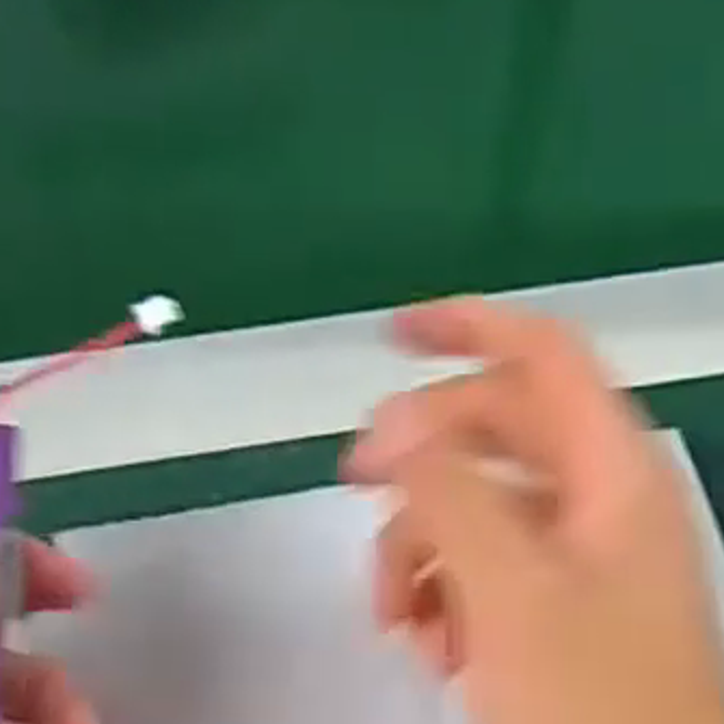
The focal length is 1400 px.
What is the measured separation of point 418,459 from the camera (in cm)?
30.4

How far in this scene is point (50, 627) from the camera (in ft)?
1.171

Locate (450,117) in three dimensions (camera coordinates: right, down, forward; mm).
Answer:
(56, -155, 887)

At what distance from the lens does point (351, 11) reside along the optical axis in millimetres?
853

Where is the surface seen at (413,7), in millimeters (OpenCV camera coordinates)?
(32, -219, 860)

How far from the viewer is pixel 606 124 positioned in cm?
89.8

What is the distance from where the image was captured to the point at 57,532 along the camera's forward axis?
37.1cm

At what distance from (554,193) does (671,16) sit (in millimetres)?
132

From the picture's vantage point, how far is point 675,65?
0.884 metres

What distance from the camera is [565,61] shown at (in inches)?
34.67

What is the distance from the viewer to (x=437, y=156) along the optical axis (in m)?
0.895

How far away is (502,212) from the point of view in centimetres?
91.7

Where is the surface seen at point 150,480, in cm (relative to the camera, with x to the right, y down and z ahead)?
(-5.9, 3.3, 38.7)
